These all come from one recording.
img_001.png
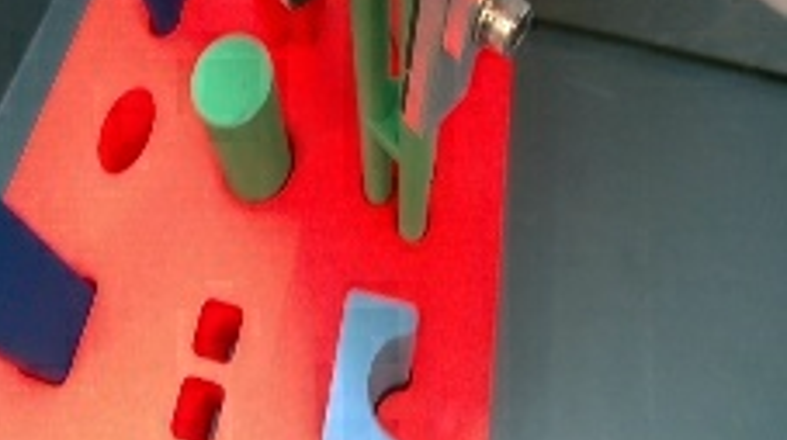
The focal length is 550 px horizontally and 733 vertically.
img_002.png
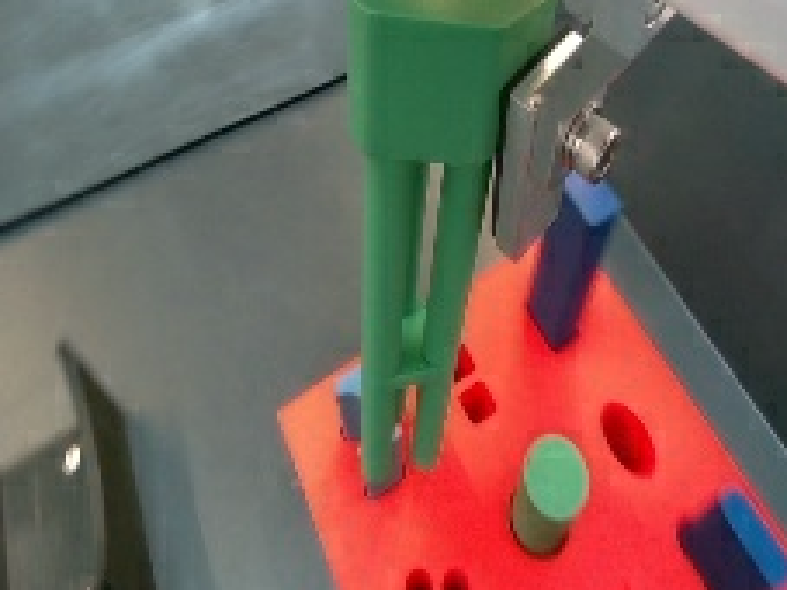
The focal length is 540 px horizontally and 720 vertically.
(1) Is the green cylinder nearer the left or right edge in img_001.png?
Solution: left
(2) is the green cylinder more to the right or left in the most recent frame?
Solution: right
